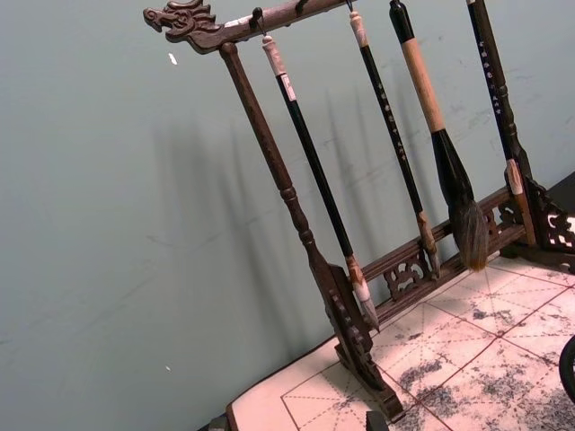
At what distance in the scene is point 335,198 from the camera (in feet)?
1.313

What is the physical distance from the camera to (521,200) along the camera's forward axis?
1.076 feet

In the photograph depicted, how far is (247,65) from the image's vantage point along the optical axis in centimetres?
35.0

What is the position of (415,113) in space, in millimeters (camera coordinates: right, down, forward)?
(150, -114, 418)

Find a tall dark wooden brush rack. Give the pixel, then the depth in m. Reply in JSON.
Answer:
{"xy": [349, 307], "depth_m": 0.270}

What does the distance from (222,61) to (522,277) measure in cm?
35.0

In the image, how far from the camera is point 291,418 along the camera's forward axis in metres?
0.293

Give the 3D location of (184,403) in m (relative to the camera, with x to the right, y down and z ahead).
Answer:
(-0.112, 0.208, 0.378)

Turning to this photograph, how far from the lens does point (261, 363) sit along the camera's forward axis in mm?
396

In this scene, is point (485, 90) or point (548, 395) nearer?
point (548, 395)

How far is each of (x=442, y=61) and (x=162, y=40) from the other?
31.4 cm

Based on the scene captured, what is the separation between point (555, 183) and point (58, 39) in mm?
616

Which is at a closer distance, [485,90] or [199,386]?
[199,386]

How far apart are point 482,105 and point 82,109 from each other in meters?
0.447

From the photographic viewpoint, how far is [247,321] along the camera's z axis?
390 millimetres

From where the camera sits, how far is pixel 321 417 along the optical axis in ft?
0.929

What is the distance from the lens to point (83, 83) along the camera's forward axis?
31.0cm

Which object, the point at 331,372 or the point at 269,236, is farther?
the point at 269,236
